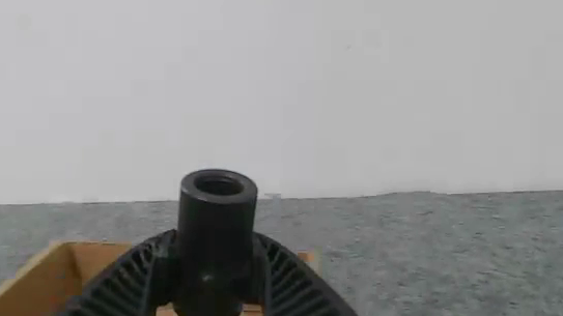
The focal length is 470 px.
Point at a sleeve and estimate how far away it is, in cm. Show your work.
Position in the image: (218, 209)
Edge pixels: (177, 244), (252, 252)
Size in pixels = √((252 − 177)² + (252 − 244)²) = 75 px
Physical size ≈ 1.8 cm
Depth = focal length × physical size ÷ size in pixels = 470 × 1.8 ÷ 75 = 11.3 cm
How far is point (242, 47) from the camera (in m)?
0.373
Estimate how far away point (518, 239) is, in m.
0.316
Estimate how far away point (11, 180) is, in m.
0.426
